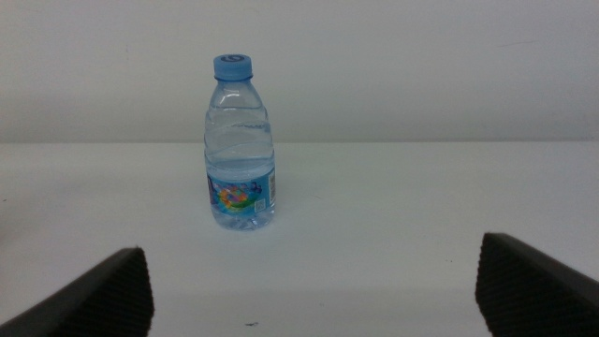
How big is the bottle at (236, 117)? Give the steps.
True span ≈ 16.2 cm
Edge pixels: (234, 54), (242, 231)
Apparent span = sqrt((242 - 234)^2 + (231 - 54)^2) = 177 px
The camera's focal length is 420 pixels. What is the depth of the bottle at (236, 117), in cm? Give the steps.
Distance from the camera = focal length * true span / apparent span = 420 * 16.2 / 177 = 38.4 cm
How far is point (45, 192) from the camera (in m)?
0.480
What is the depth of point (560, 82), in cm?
60.8
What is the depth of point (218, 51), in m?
0.582
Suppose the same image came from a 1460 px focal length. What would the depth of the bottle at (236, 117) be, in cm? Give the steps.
Distance from the camera = focal length * true span / apparent span = 1460 * 16.2 / 177 = 133.6 cm
